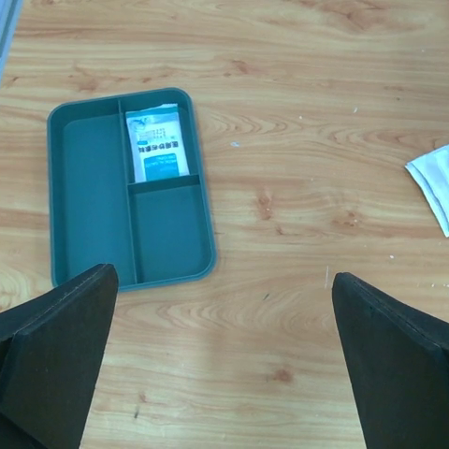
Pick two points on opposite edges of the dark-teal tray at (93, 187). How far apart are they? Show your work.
Physical size: about 16.0 cm
Opposite edges: (50, 202), (205, 182)
Size in the image = sqrt((205 - 50)^2 + (202 - 182)^2) = 156 px
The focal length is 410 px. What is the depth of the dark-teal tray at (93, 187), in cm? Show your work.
Distance = focal length * physical size / size in the image = 410 * 16.0 / 156 = 42.1 cm
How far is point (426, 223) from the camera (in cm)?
41.9
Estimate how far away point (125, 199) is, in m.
0.430
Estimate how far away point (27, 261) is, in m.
0.411
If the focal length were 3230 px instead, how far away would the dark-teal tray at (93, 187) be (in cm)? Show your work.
Distance = focal length * physical size / size in the image = 3230 * 16.0 / 156 = 331.3 cm
